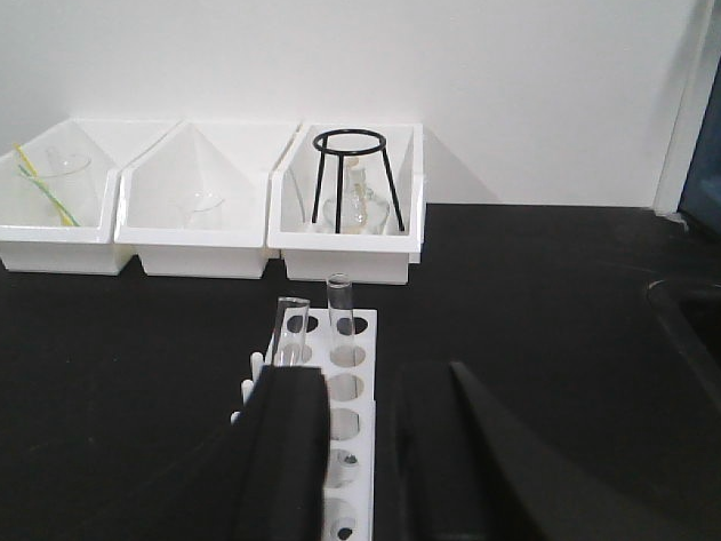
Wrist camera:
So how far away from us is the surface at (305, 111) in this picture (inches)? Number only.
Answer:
28.4
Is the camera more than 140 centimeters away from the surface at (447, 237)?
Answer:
nope
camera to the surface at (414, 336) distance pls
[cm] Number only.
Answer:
52.6
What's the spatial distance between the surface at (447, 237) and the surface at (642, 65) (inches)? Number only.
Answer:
12.0
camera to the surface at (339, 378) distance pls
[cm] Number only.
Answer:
33.9
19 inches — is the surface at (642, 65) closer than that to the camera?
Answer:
nope
